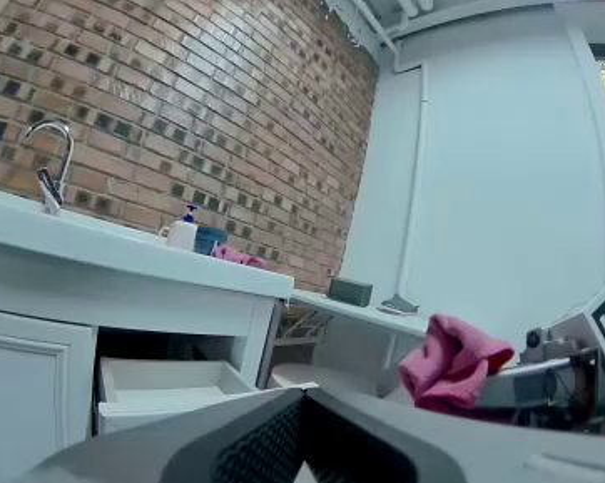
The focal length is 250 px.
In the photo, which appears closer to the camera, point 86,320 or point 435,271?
point 86,320

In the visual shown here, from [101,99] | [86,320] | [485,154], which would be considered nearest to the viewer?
[86,320]

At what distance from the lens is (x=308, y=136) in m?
1.220

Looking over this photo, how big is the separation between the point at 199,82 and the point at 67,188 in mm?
587

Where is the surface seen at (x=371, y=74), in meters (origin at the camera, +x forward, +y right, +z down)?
(1.605, 0.496, -1.193)

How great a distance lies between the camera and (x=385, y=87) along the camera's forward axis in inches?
63.23

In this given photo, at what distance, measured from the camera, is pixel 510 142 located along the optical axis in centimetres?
102.7

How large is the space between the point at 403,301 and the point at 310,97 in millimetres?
1075

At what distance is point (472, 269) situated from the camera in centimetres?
103.0

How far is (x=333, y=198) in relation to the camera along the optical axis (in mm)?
1376

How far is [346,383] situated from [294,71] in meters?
1.433

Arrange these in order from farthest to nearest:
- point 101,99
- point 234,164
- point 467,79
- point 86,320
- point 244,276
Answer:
1. point 467,79
2. point 234,164
3. point 101,99
4. point 244,276
5. point 86,320

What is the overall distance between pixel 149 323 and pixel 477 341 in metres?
0.438

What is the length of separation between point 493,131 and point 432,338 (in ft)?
4.713

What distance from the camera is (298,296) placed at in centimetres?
82.2

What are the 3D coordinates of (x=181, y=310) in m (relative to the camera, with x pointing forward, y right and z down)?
(0.401, -0.211, 0.118)

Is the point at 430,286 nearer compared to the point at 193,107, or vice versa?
the point at 193,107

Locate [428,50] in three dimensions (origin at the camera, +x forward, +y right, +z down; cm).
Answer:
(145.0, 88.2, -134.0)

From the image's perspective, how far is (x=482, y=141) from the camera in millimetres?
1125

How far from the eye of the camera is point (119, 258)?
301 millimetres

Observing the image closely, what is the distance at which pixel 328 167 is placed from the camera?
4.378ft

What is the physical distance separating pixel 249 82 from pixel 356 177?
0.828 metres
